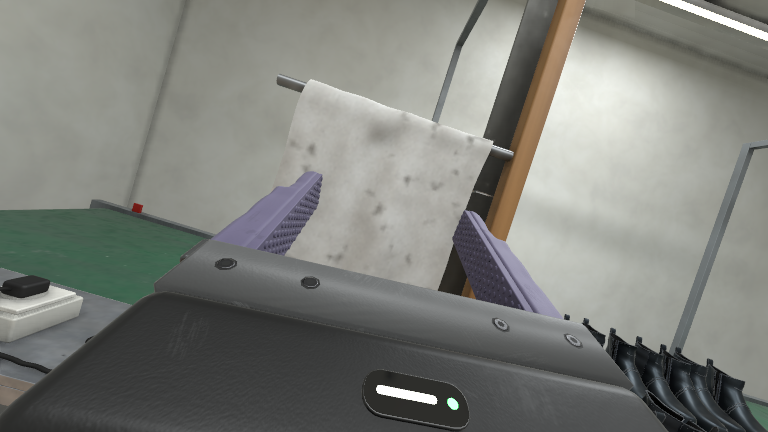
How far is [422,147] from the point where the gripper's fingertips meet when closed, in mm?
87

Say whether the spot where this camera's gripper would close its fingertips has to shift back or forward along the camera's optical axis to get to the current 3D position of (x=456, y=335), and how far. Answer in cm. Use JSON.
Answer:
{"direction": "back", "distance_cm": 12.2}

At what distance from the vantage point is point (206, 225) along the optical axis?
1654mm

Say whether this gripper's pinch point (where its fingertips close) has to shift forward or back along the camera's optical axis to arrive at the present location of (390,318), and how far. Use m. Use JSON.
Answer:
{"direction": "back", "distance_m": 0.122}

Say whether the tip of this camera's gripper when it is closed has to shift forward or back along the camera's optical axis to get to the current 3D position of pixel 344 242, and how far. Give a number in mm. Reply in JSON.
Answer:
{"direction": "forward", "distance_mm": 63}

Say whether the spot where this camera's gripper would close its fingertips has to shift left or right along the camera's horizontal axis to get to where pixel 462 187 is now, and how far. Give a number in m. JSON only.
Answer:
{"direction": "right", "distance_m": 0.068}

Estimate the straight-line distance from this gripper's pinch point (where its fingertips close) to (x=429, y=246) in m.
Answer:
0.084

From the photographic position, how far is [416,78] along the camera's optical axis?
65.40 inches

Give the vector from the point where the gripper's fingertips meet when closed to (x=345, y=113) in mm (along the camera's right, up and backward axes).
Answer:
(-39, 86, -57)

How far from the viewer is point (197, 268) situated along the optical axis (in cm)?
6.2

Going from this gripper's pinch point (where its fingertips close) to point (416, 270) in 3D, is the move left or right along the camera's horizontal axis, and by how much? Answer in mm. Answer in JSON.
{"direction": "right", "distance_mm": 26}

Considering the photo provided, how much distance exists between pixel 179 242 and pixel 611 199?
2.373 meters

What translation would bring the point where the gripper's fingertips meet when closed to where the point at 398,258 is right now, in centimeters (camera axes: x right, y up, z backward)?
(0.9, -4.5, -6.4)

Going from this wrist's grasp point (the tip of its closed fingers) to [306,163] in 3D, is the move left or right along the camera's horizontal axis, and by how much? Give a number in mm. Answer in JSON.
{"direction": "left", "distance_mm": 74}

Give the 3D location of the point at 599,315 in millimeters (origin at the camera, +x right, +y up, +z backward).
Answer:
(1410, -651, -1773)

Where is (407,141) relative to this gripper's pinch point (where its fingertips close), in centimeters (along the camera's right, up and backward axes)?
(1.7, 6.2, -5.9)

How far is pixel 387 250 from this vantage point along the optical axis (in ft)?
0.796

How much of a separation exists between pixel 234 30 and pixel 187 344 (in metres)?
2.106

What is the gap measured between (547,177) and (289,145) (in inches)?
73.34

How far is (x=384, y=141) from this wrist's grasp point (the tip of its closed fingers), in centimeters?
8.8
